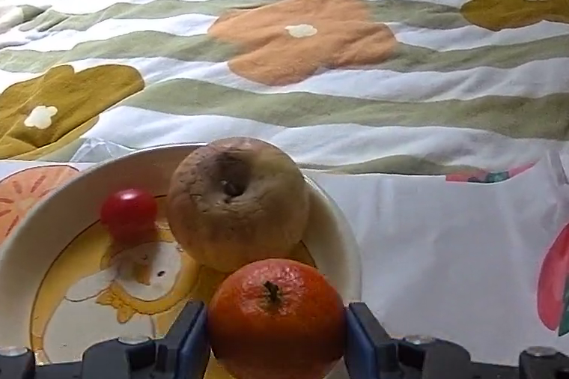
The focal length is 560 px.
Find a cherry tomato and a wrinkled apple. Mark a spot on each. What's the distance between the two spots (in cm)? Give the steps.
Cherry tomato: at (129, 210), depth ~ 31.8 cm
Wrinkled apple: at (239, 203), depth ~ 26.7 cm
Offset in the image plane ~ 6.8 cm
Depth offset = 31.8 - 26.7 = 5.1 cm
Distance = sqrt(offset in the image plane**2 + depth offset**2) = sqrt(6.8**2 + 5.1**2) = 8.5 cm
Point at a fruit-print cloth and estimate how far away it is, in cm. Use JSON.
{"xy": [453, 233], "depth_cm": 32.0}
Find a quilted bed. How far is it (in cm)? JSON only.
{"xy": [266, 38], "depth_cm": 84.0}
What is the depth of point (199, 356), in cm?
11.8
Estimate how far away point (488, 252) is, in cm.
30.4
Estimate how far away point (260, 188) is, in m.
0.271
